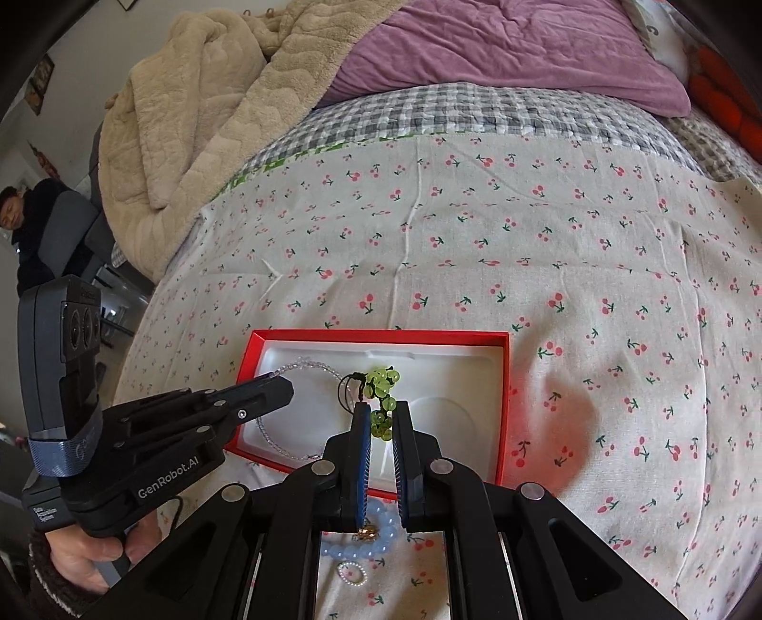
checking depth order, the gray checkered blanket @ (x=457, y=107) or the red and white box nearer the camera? red and white box
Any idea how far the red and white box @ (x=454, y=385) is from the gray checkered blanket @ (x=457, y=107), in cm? 36.3
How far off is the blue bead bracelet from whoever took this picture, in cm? 17.4
